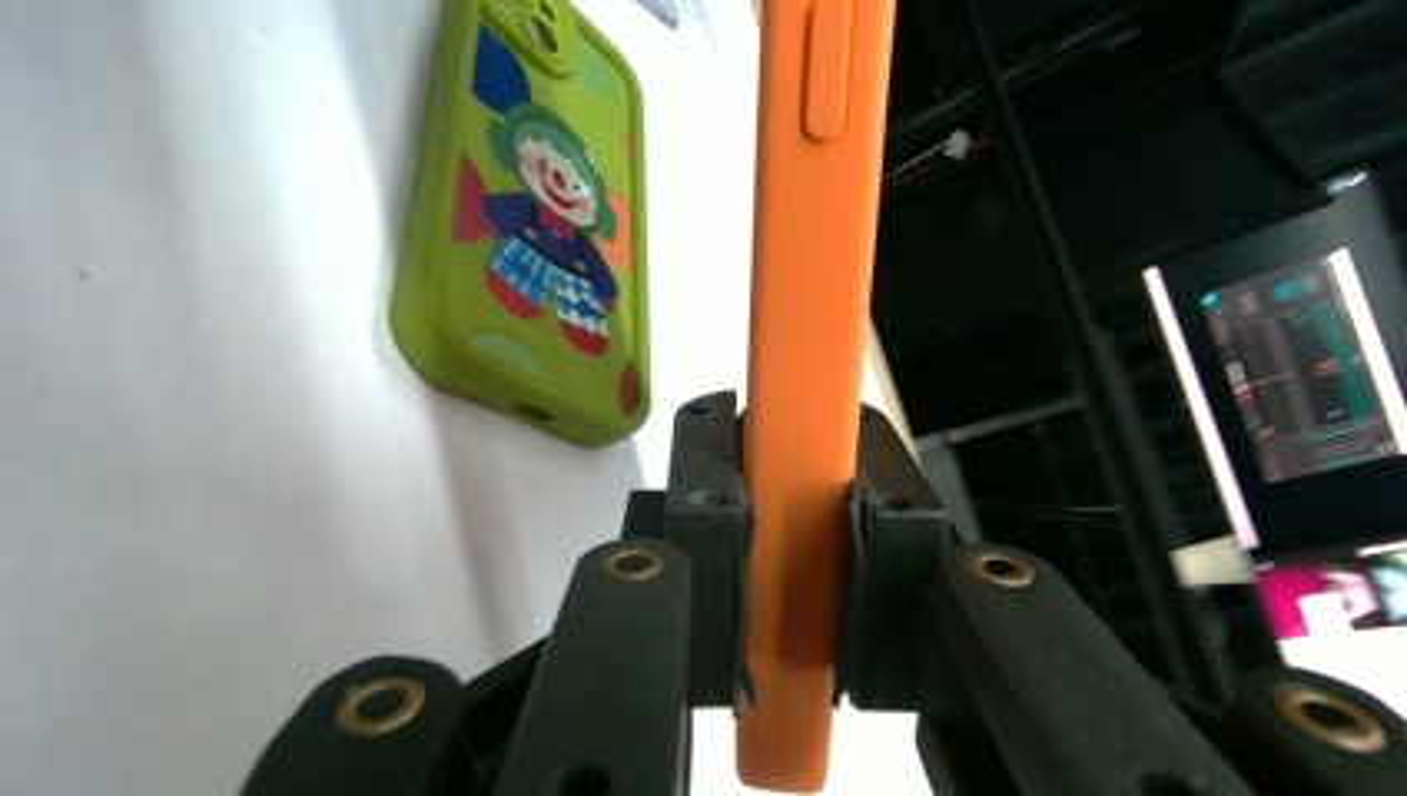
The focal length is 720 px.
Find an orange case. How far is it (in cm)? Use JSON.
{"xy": [808, 333], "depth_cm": 7.6}
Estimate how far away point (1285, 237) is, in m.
1.015
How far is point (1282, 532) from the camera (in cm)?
108.6
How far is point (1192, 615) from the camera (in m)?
0.948
